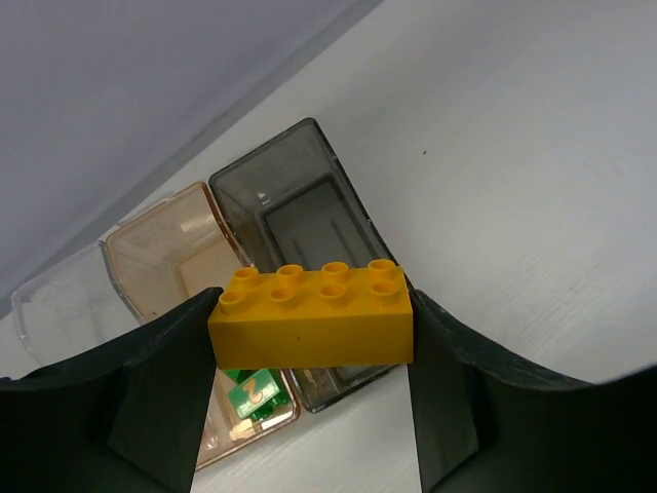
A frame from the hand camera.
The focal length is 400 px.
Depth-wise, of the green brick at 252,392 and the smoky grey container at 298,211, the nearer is the green brick.
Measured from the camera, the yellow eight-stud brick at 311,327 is 119 mm away.
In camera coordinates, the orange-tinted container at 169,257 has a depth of 306 mm.
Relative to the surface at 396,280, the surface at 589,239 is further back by 121 mm.
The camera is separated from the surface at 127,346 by 91 mm.
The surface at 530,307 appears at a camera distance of 251 mm.
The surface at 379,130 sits 311 mm from the camera.
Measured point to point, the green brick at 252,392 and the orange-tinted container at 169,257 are 125 mm apart.
